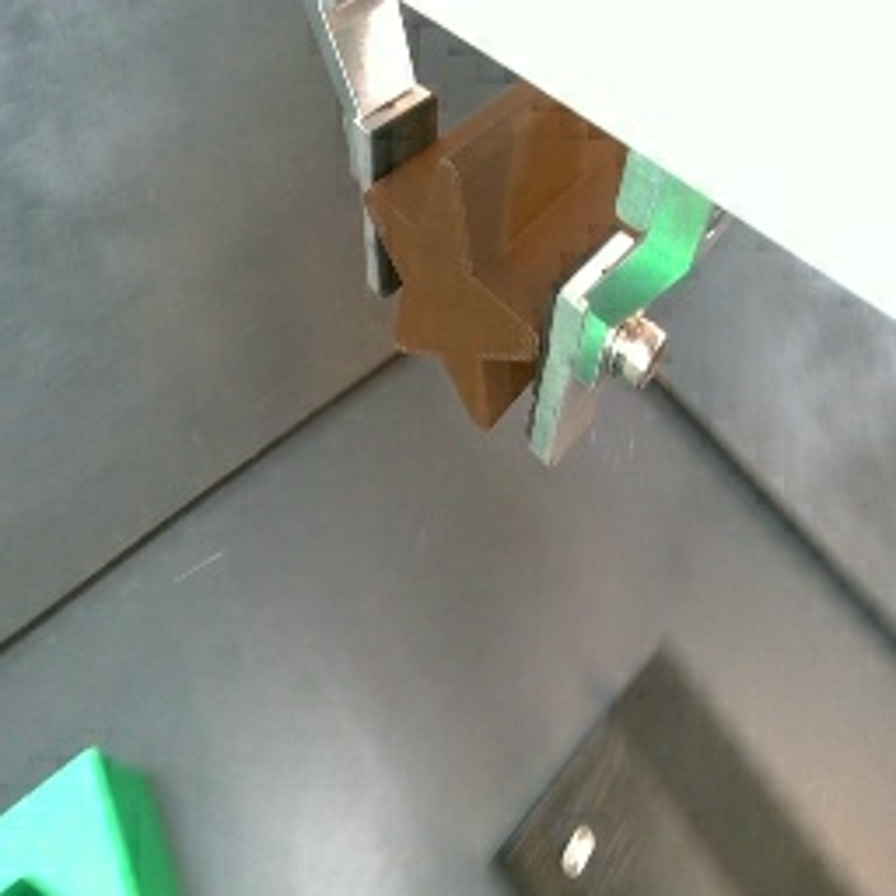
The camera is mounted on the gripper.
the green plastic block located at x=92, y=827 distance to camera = 8 inches
